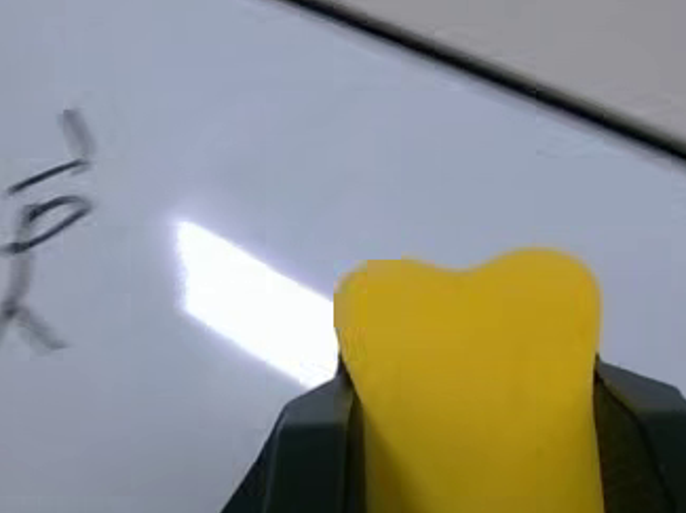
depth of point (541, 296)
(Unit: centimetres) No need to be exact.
10

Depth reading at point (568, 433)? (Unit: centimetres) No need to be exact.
9

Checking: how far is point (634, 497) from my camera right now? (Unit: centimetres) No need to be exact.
8

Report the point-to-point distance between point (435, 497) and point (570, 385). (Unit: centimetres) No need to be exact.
2

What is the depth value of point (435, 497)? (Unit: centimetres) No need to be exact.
9

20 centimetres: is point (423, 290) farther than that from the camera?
No.

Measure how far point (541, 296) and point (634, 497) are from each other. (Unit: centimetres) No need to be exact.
3

